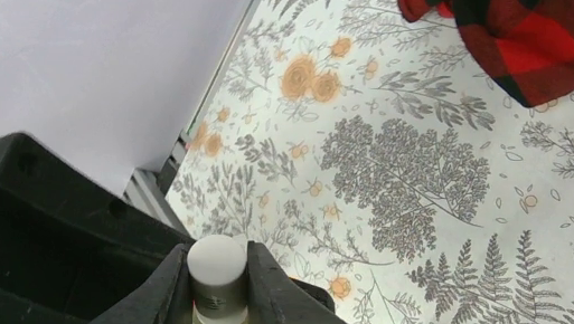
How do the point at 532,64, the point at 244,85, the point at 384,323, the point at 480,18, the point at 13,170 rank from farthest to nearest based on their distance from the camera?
the point at 244,85, the point at 384,323, the point at 480,18, the point at 532,64, the point at 13,170

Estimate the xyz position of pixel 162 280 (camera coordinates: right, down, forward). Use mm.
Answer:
(-29, 27, 107)

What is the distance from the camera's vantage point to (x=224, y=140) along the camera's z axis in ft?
1.878

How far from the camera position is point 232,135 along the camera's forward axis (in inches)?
22.15

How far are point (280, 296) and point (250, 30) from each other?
1.692ft

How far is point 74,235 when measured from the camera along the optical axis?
0.145 meters

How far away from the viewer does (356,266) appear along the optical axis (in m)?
0.411

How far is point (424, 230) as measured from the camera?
1.242ft

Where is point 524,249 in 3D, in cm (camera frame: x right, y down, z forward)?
(15.1, 5.7, 33.0)

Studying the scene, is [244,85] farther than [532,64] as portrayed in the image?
Yes

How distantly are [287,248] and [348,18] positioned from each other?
0.226 metres

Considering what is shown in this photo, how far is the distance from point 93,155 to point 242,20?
0.276m

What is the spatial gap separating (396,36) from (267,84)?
0.511 feet

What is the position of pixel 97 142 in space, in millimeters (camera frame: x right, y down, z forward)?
(-264, -28, 651)

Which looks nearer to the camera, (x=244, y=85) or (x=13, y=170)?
(x=13, y=170)

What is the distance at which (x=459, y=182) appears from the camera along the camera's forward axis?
0.368 meters

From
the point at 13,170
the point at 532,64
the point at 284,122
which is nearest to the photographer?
the point at 13,170

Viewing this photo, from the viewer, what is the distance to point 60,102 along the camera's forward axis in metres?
0.592

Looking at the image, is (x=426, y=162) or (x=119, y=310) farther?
(x=426, y=162)

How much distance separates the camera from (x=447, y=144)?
1.249ft

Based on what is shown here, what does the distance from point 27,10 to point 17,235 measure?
47.4cm

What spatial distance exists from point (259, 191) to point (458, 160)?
21.1cm

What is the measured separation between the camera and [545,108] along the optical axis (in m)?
0.340
